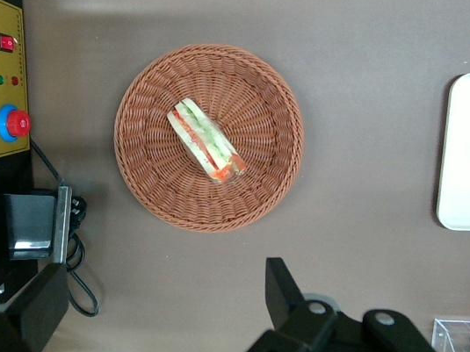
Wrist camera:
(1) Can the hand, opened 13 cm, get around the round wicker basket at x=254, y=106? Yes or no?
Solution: no
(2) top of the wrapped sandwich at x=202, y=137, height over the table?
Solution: roughly 12.1 cm
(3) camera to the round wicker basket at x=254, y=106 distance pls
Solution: roughly 55.9 cm
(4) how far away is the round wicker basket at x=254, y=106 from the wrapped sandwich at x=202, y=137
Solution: roughly 11.8 cm
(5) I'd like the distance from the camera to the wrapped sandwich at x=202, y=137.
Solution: roughly 49.3 cm
